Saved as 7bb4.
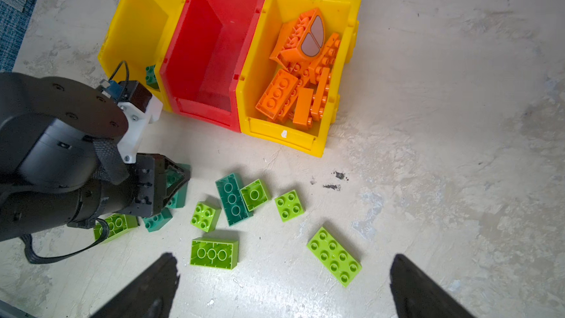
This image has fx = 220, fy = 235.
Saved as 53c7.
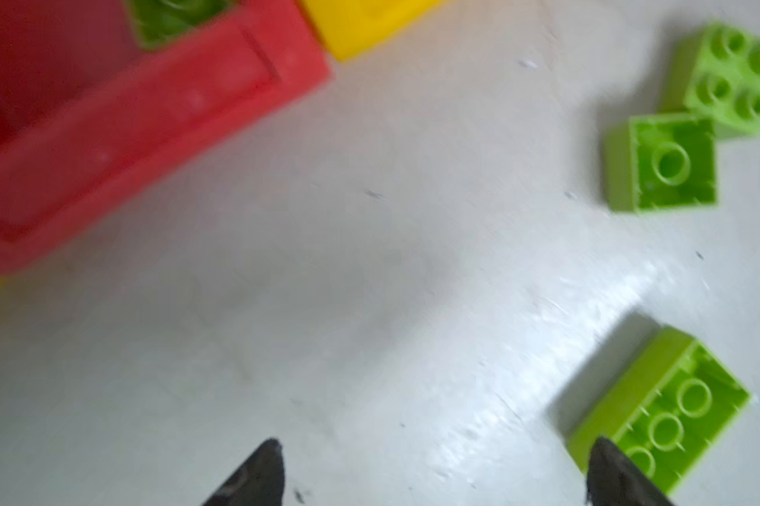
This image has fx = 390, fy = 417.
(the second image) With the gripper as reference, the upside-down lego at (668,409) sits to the right.
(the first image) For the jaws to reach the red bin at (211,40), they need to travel 117 millimetres to the left, 72 millimetres up and 349 millimetres forward.
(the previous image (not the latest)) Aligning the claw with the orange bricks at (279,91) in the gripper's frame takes 2 millimetres to the left and 15 millimetres up.
